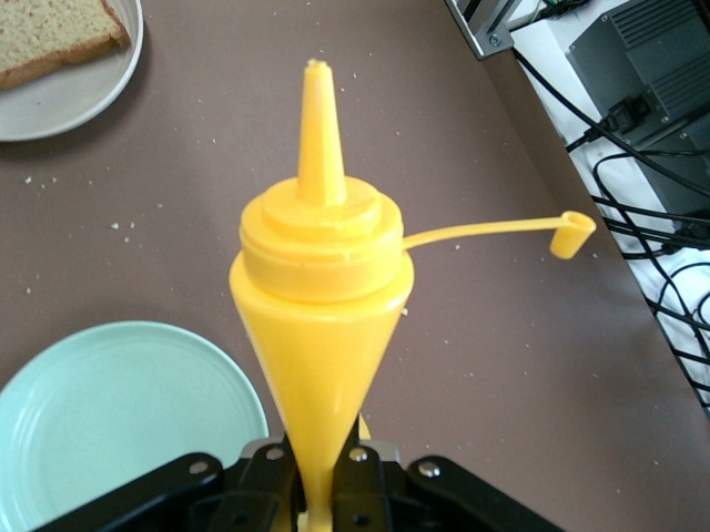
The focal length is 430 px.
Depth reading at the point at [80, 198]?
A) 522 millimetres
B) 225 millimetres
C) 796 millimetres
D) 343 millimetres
D
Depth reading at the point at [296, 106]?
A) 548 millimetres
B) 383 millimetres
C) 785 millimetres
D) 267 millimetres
B
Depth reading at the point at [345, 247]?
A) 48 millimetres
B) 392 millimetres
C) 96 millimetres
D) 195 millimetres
C
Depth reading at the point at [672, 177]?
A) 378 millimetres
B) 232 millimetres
A
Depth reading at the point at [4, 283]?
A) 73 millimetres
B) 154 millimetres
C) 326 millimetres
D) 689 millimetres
C
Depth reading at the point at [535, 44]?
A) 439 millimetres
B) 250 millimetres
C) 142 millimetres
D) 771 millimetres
A
